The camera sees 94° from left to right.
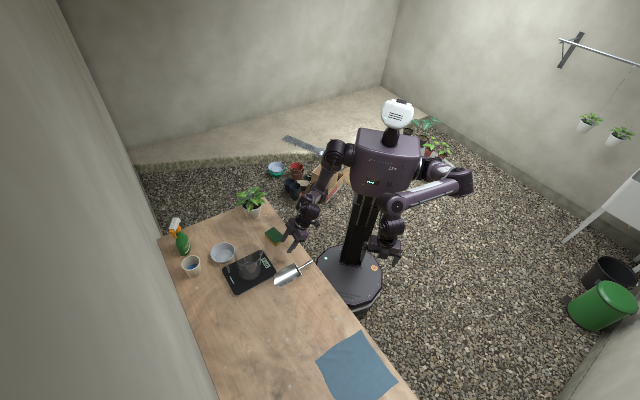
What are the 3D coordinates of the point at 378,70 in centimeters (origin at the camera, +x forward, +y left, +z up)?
(463.4, -91.4, 202.3)

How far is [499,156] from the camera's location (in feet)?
12.084

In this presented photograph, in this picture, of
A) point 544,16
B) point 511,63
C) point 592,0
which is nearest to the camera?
point 592,0

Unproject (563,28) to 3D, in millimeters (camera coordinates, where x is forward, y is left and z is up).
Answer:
(2762, -2268, 1597)

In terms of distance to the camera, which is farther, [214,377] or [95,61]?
[95,61]

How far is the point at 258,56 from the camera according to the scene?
11.073 ft

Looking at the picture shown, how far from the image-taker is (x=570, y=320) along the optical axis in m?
2.374

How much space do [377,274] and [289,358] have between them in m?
1.156

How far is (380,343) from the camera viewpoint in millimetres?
2120

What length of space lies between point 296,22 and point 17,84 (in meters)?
3.594

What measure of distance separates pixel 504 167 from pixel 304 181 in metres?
2.515

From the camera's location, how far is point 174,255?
1472 millimetres

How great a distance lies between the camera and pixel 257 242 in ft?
5.144

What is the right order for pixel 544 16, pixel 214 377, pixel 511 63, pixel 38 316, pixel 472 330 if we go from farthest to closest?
pixel 511 63 > pixel 544 16 > pixel 472 330 > pixel 214 377 > pixel 38 316

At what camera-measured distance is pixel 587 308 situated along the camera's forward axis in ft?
7.342

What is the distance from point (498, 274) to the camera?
103.13 inches

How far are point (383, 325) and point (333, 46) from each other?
339.0 cm

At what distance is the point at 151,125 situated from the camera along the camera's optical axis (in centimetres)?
317.4

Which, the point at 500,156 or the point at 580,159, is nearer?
the point at 580,159

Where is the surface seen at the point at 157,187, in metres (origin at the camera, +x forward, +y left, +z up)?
(2.991, 1.639, 0.126)

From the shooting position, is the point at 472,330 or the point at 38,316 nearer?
the point at 38,316

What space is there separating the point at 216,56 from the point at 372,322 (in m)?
2.976

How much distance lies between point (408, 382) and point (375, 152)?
161.7 cm
